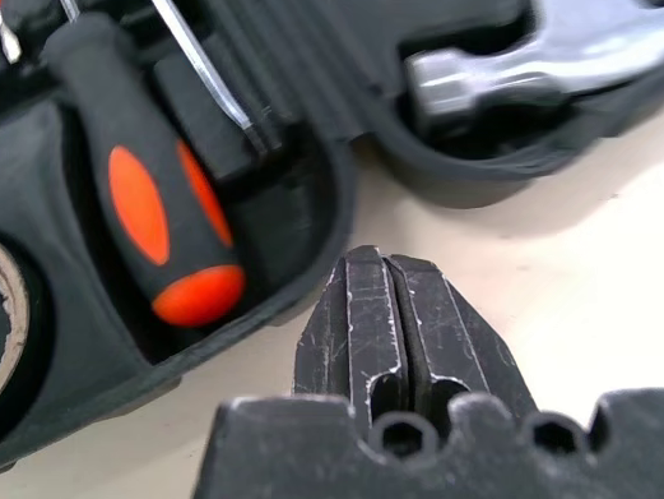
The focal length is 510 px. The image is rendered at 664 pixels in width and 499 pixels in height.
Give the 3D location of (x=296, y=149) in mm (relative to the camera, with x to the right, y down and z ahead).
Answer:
(-10, -28, 144)

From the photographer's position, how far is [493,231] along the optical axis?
0.487 ft

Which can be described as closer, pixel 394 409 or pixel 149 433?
pixel 394 409

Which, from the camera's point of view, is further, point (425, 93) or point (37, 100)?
point (37, 100)

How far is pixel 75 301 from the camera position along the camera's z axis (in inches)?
5.05

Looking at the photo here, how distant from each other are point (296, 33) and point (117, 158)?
0.058 meters

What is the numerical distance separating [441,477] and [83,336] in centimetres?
10.9

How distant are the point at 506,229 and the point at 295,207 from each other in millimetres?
62

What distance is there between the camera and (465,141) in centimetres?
14.5

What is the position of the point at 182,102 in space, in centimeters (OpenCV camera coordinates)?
(-4.2, -4.2, 14.5)

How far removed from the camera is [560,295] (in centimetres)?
14.2

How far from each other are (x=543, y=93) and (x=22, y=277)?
0.141 meters

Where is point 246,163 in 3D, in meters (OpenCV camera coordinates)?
(-0.023, -0.023, 0.140)

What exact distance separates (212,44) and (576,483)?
0.476ft

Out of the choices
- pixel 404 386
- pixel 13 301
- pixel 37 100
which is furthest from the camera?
pixel 37 100

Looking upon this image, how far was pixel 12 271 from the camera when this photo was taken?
0.126 metres

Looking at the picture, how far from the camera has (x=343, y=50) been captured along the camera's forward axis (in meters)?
0.137

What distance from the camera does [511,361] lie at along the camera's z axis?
0.066 metres

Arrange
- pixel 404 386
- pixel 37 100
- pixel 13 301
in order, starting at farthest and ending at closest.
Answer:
pixel 37 100, pixel 13 301, pixel 404 386

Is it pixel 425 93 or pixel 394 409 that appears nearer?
pixel 394 409

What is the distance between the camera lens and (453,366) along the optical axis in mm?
64

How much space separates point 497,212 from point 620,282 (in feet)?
0.129

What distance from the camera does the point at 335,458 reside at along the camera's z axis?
1.80 inches
